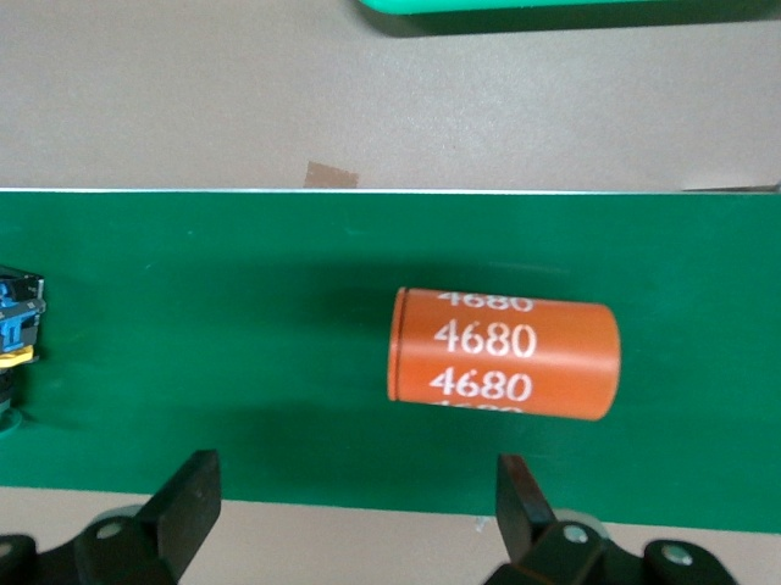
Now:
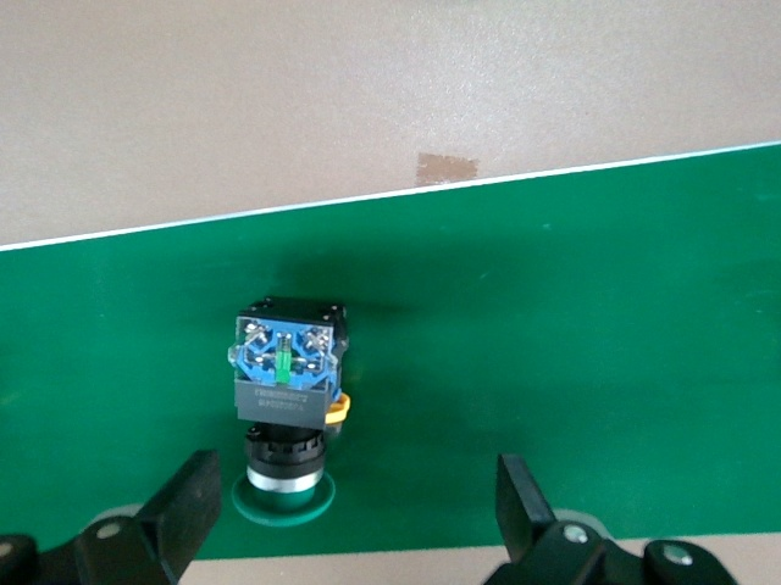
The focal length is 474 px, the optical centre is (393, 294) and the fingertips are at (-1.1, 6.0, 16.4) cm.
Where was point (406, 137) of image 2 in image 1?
[300, 145]
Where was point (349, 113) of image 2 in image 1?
[253, 118]
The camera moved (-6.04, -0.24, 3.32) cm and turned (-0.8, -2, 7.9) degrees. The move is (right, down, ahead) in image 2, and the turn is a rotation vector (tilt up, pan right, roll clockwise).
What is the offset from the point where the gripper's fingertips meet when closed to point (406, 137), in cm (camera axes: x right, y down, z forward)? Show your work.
Match in image 1: (300, 145)
Lens distortion: small
Corrected for the turn = (300, 145) rotated by (0.8, 2, -7.9) degrees = (297, 152)
Shift in x = 297 - 406 = -109 px
Pixels from centre = 297 - 393 = -96 px
Depth = (focal length · move right - pixels from centre · move ahead) / shift = (474 · (-6.04) - (-96) · 3.32) / (-109) = (-2862.96 - (-318.72)) / (-109) = -2544.24 / (-109) = 23.3 cm
Right of the camera = (x - centre x) · depth / focal length = (406 - 393) · 23.3 / 474 = 0.6 cm
Down from the camera = (y - centre y) · depth / focal length = (137 - 294) · 23.3 / 474 = -7.7 cm
From the fingertips = (right, down, depth) - fingertips = (0.6, -7.7, 23.3) - (-1.1, 6.0, 16.4) = (1.7, -13.7, 6.9) cm
Between the fingers? no
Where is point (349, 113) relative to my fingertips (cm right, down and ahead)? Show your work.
Match in image 1: (253, 118)
Lens distortion: small
Corrected for the turn = (253, 118) rotated by (0.8, 2, -7.9) degrees = (247, 132)
Shift in x = 247 - 349 = -102 px
Pixels from centre = 247 - 393 = -146 px
Depth = (focal length · move right - pixels from centre · move ahead) / shift = (474 · (-6.04) - (-146) · 3.32) / (-102) = (-2862.96 - (-484.72)) / (-102) = -2378.24 / (-102) = 23.3 cm
Right of the camera = (x - centre x) · depth / focal length = (349 - 393) · 23.3 / 474 = -2.2 cm
Down from the camera = (y - centre y) · depth / focal length = (113 - 294) · 23.3 / 474 = -8.9 cm
From the fingertips = (right, down, depth) - fingertips = (-2.2, -8.9, 23.3) - (-1.1, 6.0, 16.4) = (-1.1, -14.9, 6.9) cm
Between the fingers? no
